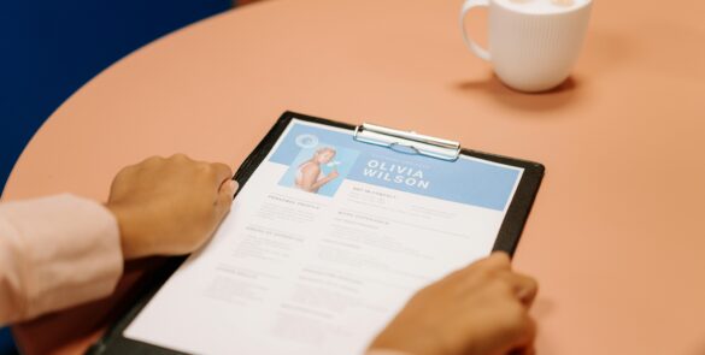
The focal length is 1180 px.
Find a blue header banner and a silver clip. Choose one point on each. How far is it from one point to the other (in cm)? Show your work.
Blue header banner: at (391, 167), depth ≈ 103.4 cm
Silver clip: at (407, 142), depth ≈ 105.9 cm
Gap across the image ≈ 2.8 cm
Depth gap = 105.9 - 103.4 = 2.5 cm
Total distance = sqrt(gap across the image^2 + depth gap^2) = sqrt(2.8^2 + 2.5^2) = 3.8 cm
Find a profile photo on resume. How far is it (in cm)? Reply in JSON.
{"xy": [319, 169], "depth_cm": 103.4}
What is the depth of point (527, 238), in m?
0.958
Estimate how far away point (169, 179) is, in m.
0.980
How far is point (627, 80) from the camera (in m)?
1.136
